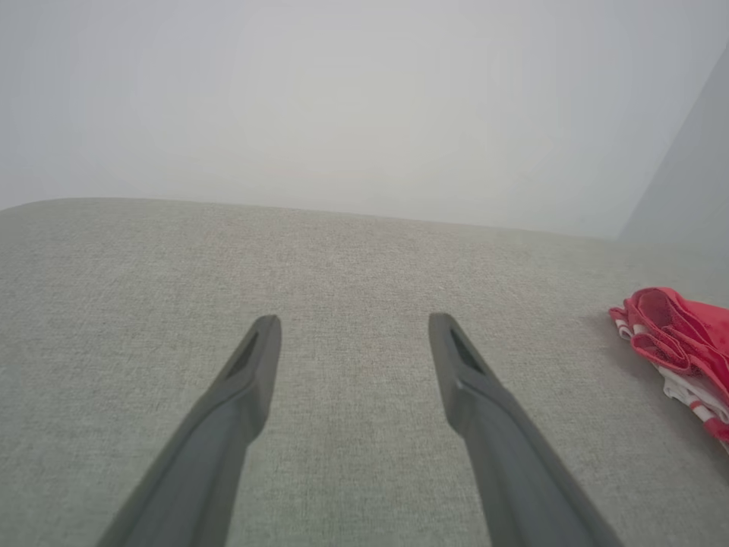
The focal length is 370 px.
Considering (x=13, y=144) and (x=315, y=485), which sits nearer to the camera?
(x=315, y=485)

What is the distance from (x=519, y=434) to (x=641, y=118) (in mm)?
764

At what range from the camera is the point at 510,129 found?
1.991 feet

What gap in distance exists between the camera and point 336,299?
28.8 cm

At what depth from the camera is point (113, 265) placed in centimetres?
29.9

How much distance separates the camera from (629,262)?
0.425 metres

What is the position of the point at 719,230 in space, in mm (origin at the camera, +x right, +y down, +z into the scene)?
(733, -88, 752)

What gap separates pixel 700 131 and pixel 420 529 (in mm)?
828

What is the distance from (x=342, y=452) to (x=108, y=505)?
0.106 m

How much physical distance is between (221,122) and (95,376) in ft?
1.475

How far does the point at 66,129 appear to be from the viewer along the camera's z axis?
53.4cm

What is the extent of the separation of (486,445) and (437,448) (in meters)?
0.146

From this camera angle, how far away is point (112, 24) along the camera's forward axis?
464 millimetres

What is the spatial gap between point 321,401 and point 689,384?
0.233m

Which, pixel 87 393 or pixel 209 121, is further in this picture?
pixel 209 121

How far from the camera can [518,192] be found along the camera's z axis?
67.5 cm

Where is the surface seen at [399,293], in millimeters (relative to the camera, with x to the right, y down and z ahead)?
(28, 15, 303)

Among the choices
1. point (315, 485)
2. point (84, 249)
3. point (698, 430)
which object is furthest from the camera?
point (84, 249)

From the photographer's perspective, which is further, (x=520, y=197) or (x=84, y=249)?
(x=520, y=197)

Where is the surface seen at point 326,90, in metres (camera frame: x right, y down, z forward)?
(-0.057, -0.272, 0.542)

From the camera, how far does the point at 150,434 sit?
0.188m

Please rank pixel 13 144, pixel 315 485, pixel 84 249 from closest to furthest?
1. pixel 315 485
2. pixel 84 249
3. pixel 13 144

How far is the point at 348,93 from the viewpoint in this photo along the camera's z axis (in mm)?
548
